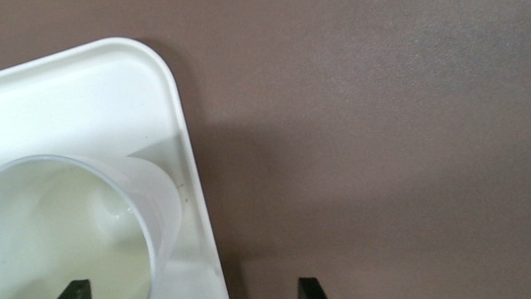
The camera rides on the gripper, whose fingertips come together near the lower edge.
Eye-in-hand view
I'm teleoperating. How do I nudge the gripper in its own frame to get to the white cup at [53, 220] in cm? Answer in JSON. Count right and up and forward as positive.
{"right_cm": -7.4, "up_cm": 1.9, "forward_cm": 3.4}
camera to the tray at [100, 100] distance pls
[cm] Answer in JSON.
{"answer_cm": 21.3}
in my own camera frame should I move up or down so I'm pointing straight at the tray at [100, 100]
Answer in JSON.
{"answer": "up"}
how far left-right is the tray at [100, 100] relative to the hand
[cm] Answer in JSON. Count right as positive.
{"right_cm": -5.5}
